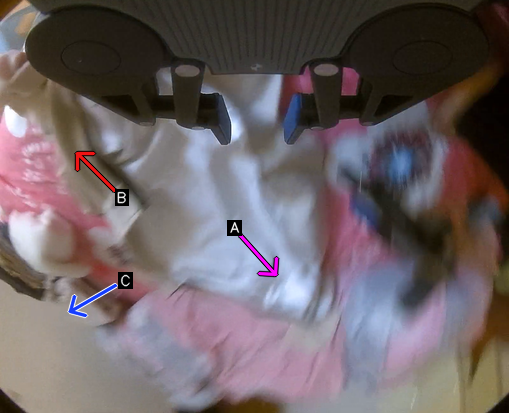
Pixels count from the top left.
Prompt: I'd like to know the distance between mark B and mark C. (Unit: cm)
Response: 76 cm

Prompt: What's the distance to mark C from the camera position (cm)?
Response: 61 cm

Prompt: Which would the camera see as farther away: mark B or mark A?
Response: Mark A

